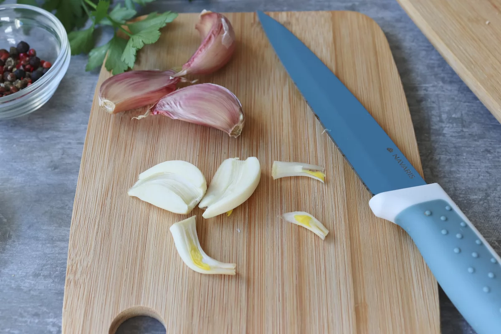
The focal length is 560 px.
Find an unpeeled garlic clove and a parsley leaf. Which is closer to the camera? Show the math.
Unpeeled garlic clove: at (203, 107), depth ≈ 22.7 cm
Parsley leaf: at (153, 21), depth ≈ 25.4 cm
Comparison: 22.7 < 25.4
Closer to the camera: unpeeled garlic clove
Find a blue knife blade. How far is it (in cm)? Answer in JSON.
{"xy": [342, 115], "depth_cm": 22.7}
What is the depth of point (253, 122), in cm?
23.6
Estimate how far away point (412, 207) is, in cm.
20.0
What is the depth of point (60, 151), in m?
0.243
